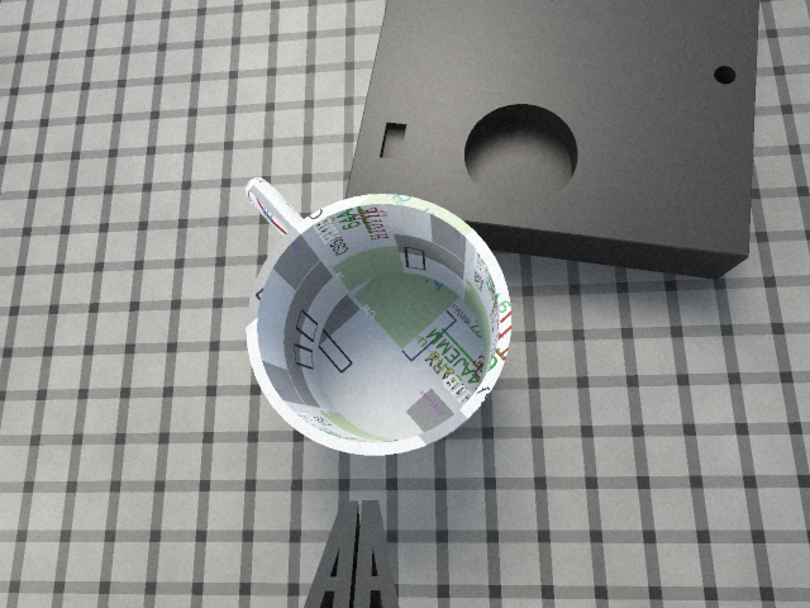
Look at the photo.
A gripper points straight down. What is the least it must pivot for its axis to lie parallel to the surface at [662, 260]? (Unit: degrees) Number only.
0
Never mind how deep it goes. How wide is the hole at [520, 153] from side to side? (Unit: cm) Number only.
4.7
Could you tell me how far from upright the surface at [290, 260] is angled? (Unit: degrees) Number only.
1
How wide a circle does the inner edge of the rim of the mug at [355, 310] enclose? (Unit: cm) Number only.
8.0
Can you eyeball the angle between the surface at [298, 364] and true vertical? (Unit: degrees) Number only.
3
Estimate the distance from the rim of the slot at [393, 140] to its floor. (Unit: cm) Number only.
0.5
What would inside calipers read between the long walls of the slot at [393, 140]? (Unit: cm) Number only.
0.9
